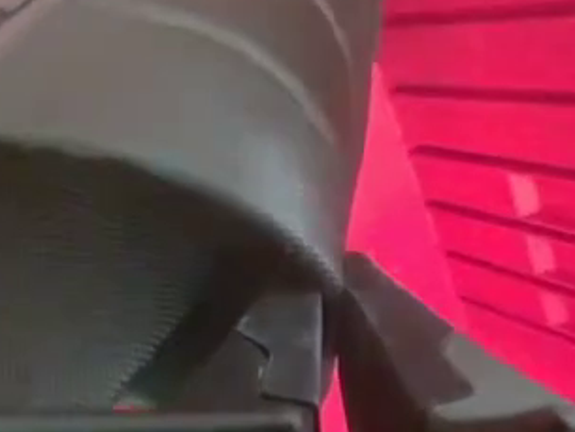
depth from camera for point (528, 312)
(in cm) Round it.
30 cm
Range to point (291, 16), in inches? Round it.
4 in
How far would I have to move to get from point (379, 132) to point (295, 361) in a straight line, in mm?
228 mm
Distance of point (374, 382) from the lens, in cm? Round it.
8 cm
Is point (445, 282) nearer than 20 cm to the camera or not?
no
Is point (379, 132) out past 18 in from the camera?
no
